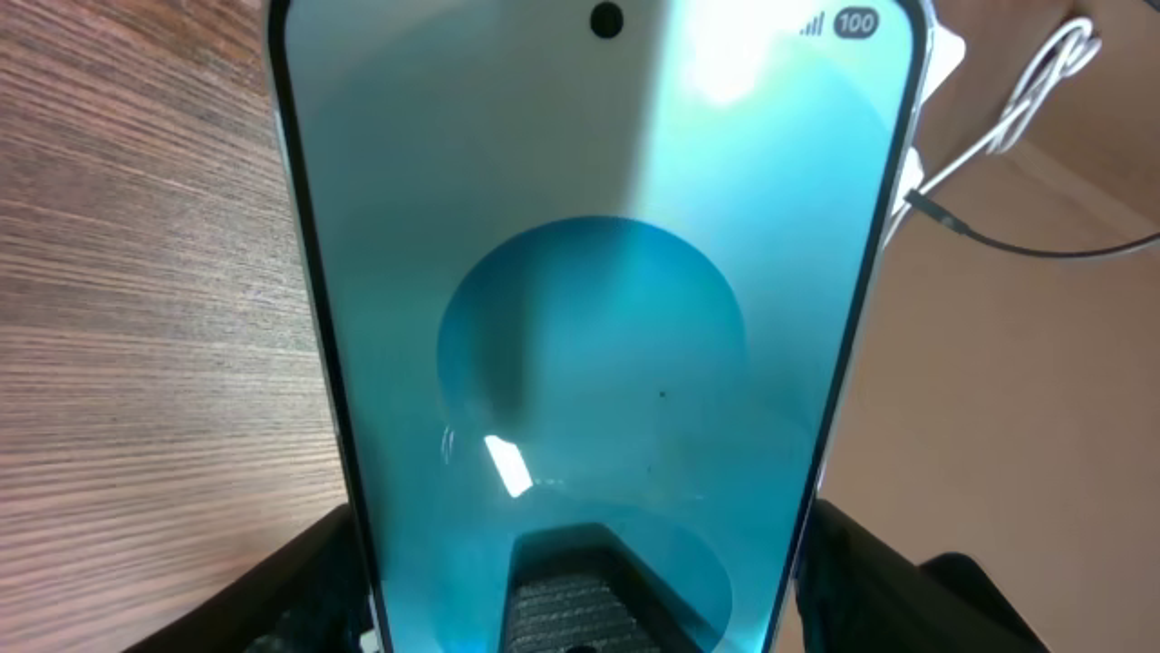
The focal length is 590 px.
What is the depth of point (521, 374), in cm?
8.0
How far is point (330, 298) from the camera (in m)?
0.07
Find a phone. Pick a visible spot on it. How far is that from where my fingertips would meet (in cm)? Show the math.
Where the fingertips would meet: at (575, 535), depth ≈ 9.5 cm
Phone: at (589, 171), depth ≈ 7.0 cm
Ahead = object depth - fingertip depth = 7.0 - 9.5 = -2.5 cm
Right of the fingertips ≈ 0.2 cm
Down from the fingertips ≈ -5.2 cm
Total distance = √(ahead² + right² + down²) = √((-2.5)² + 0.2² + (-5.2)²) = 5.8 cm
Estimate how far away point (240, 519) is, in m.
0.26
